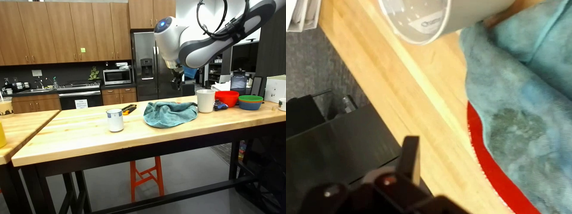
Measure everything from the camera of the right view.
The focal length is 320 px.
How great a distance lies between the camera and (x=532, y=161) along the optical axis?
0.33 m

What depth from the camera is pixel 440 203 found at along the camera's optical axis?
93mm

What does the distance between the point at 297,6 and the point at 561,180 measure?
58.8cm

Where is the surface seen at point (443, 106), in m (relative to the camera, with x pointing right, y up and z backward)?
(0.022, 0.001, -0.489)

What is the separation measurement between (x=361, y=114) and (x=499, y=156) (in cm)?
203.7

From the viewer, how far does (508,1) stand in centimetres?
30.8

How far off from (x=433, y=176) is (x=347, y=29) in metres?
0.33

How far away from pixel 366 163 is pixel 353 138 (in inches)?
7.82

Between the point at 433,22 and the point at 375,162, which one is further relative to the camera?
the point at 375,162

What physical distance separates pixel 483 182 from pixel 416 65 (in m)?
0.21

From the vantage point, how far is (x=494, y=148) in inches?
14.33

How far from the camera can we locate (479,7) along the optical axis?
276 millimetres

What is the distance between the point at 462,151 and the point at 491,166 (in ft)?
0.29

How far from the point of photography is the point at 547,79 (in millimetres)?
316

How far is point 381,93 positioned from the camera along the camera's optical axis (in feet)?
2.06

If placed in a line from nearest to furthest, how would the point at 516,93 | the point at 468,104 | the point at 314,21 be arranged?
the point at 516,93 → the point at 468,104 → the point at 314,21

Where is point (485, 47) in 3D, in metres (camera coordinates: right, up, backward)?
(0.056, 0.059, -0.315)

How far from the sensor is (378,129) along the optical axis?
2299 mm

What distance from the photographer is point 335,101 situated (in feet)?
9.79

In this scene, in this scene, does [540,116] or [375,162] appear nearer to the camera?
[540,116]

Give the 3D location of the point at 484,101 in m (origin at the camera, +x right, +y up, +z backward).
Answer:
(0.064, 0.005, -0.363)

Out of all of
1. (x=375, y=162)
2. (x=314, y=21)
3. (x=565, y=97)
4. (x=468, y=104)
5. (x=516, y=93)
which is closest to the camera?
(x=565, y=97)

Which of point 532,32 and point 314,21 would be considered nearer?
point 532,32
